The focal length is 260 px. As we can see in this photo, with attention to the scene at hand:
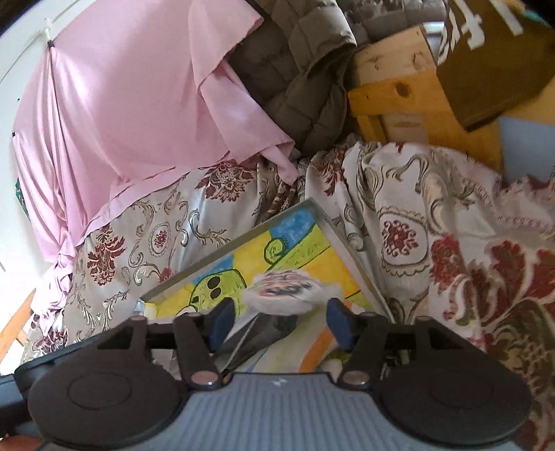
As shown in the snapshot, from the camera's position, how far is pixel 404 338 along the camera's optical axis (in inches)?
2.99

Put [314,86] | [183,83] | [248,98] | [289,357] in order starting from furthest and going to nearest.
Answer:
[183,83]
[248,98]
[314,86]
[289,357]

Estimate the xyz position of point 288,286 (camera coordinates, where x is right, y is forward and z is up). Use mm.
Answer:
(5, 194, -35)

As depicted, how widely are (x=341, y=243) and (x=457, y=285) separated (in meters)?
0.171

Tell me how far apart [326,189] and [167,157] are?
603mm

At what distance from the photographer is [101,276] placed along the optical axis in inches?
19.17

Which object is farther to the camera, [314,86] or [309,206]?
[314,86]

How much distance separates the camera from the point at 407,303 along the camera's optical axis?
17.8 cm

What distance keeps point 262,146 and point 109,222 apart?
44.8 cm

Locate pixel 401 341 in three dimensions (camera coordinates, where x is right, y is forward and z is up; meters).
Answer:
(0.041, 0.076, -0.034)

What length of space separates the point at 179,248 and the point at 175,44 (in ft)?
2.434

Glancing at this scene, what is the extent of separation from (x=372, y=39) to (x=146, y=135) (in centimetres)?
74.0

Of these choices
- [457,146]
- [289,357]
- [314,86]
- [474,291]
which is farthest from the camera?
[314,86]

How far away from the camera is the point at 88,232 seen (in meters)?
0.603

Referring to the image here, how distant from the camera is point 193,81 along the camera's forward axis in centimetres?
70.9

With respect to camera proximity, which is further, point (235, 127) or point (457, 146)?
point (235, 127)

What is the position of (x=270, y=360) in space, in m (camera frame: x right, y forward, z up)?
(-0.008, 0.171, -0.086)

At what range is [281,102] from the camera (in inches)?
19.62

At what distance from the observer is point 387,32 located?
32.7 cm

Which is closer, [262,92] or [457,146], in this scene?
[457,146]

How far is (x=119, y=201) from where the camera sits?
594 millimetres

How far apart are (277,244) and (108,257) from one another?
43.0 centimetres

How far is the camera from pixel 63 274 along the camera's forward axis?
0.621 m
